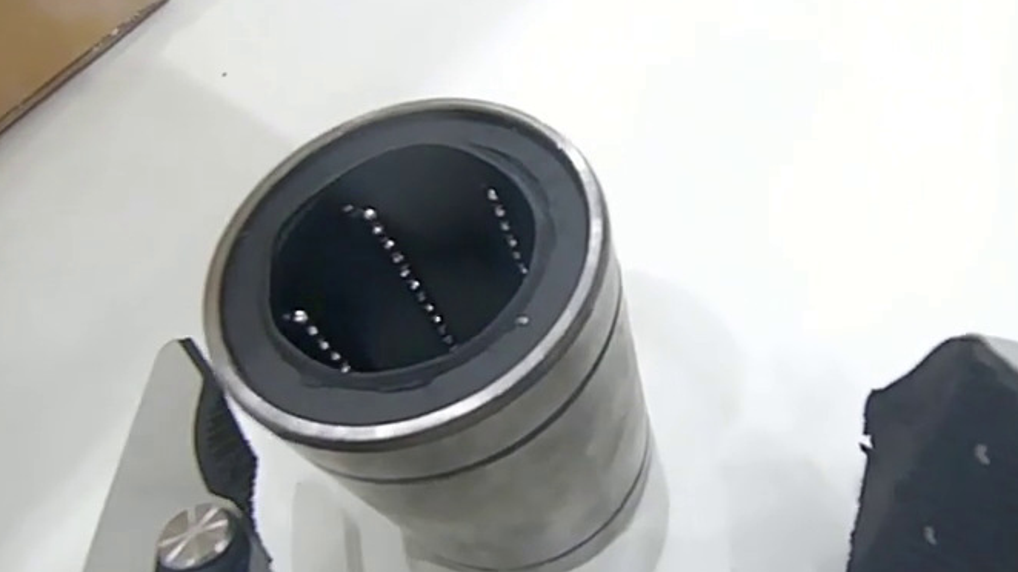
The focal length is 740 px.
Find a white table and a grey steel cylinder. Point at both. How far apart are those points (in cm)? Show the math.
White table: at (869, 59), depth ≈ 19.1 cm
Grey steel cylinder: at (497, 445), depth ≈ 9.2 cm
Gap in the image plane ≈ 12.0 cm
Depth gap = 19.1 - 9.2 = 9.9 cm
Total distance = √(gap in the image plane² + depth gap²) = √(12.0² + 9.9²) = 15.6 cm
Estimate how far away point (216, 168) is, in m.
0.218
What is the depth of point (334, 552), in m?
0.150
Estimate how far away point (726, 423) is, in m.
0.148
